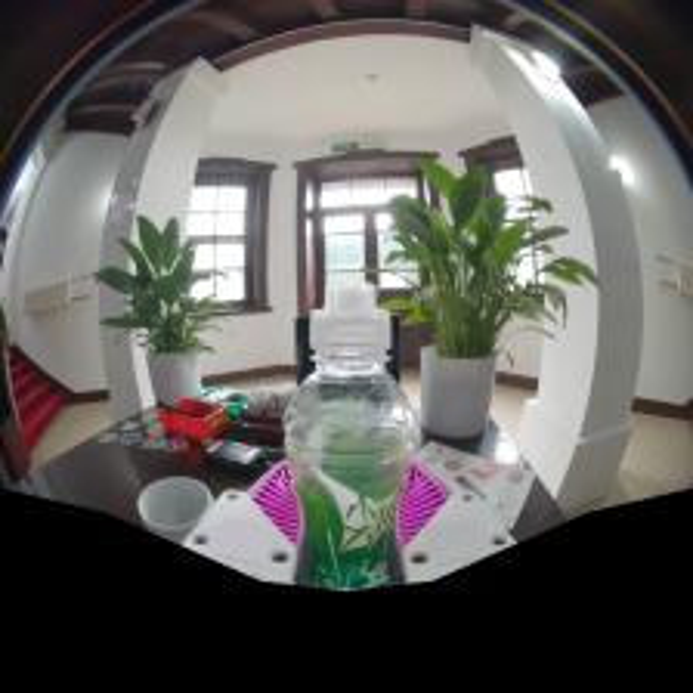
* **camera-nearest of the spot at pixel (x=465, y=165) and the spot at pixel (x=252, y=208):** spot at pixel (x=465, y=165)
* **nearest pick (the spot at pixel (x=471, y=357), the spot at pixel (x=363, y=236)):** spot at pixel (x=471, y=357)
* **the spot at pixel (x=276, y=137) camera depth (feet):** 8.8
